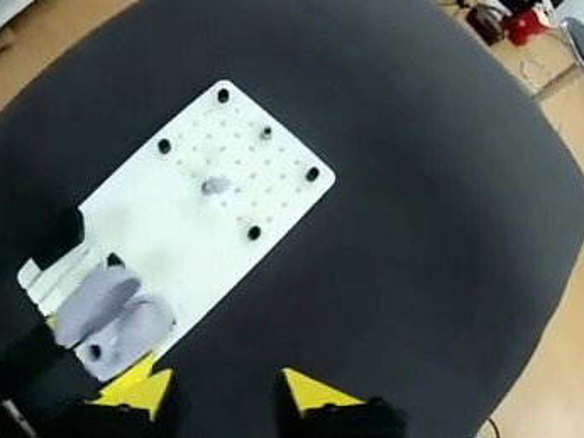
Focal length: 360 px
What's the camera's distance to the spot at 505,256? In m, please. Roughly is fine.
Approximately 0.38 m.

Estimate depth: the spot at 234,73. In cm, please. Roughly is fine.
Approximately 36 cm.

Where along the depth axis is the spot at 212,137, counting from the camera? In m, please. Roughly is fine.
Approximately 0.34 m.

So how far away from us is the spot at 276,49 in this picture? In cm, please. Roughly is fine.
Approximately 38 cm.

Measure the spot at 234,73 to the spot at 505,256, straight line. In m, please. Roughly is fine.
Approximately 0.38 m.

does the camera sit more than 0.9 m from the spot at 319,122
Nope.

